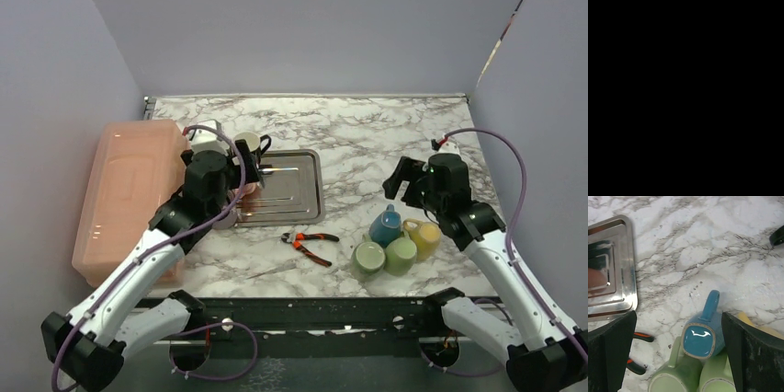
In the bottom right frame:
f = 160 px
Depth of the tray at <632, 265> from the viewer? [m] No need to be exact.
Along the camera's viewing axis, the tray at <632, 265> is 0.38 meters out.
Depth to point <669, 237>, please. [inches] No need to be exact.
From the lens, point <669, 237> is about 14 inches away.
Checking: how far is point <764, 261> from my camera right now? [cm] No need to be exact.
In camera coordinates, point <764, 261> has a depth of 30 centimeters.
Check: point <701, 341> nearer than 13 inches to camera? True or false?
True
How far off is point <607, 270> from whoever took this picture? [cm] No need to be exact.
Relative to the camera, point <607, 270> sits at a depth of 42 centimeters.
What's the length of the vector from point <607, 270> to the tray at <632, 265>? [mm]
In the real scene, point <607, 270> and the tray at <632, 265> are separated by 83 millimeters, point to point.
